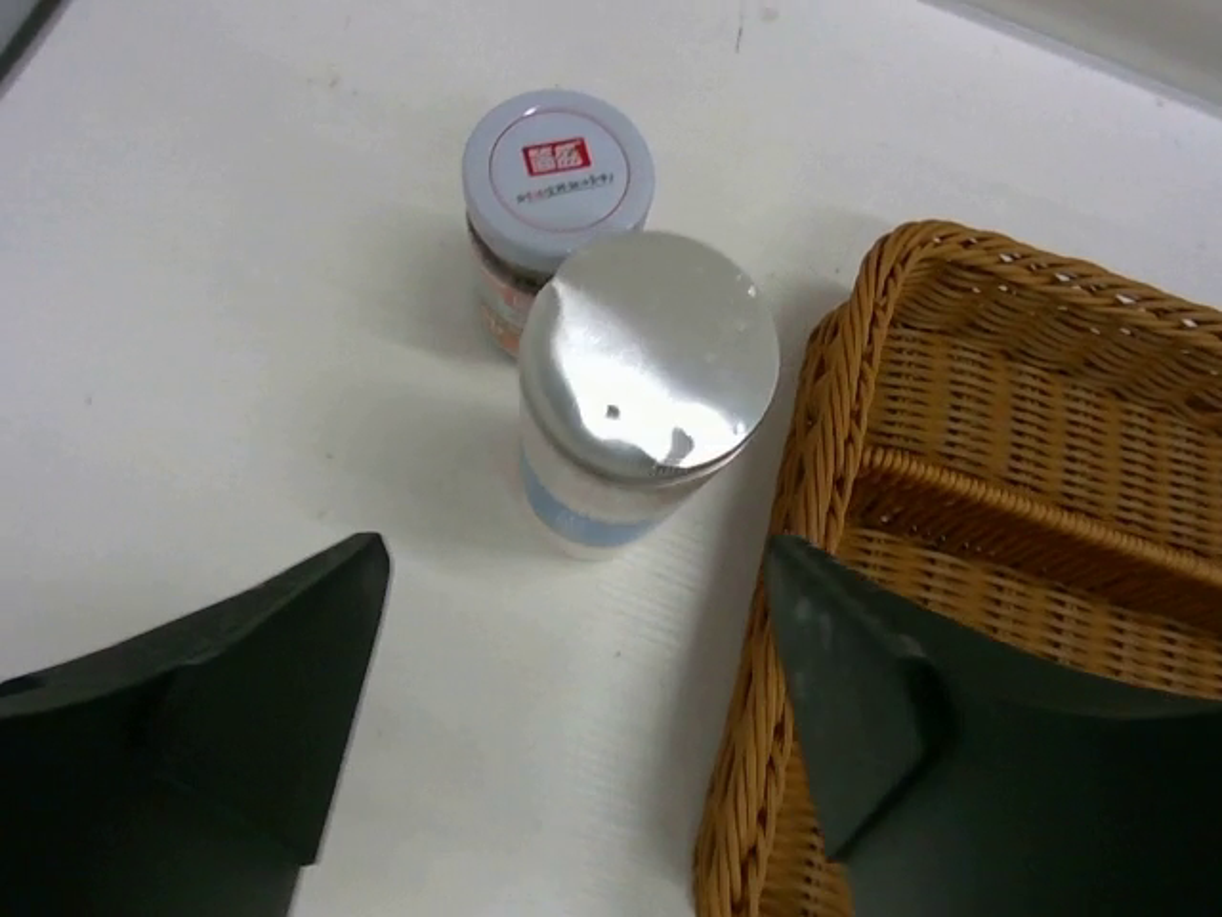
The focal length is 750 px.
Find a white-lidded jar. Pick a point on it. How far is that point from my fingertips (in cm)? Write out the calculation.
Where the fingertips would meet: pixel (573, 552), depth ≈ 14.9 cm
White-lidded jar: pixel (558, 170), depth ≈ 23.5 cm
Forward = object depth − fingertip depth = 23.5 − 14.9 = 8.6 cm
Right of the fingertips ≈ -0.7 cm
Down from the fingertips ≈ -11.1 cm
Total distance = √(forward² + right² + down²) = √(8.6² + (-0.7)² + (-11.1)²) = 14.1 cm
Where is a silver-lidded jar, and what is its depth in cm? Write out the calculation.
Location: (652, 354)
Opposite edges: (546, 285), (709, 475)
Span in the image = √((709 − 546)² + (475 − 285)²) = 250 px
Actual span ≈ 5.7 cm
Depth = focal length × actual span ÷ span in the image = 750 × 5.7 ÷ 250 = 17.1 cm
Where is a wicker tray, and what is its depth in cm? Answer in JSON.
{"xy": [1003, 449], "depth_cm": 32.3}
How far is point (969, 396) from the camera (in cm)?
32.7
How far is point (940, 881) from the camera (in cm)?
7.7
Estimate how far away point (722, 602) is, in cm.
30.2
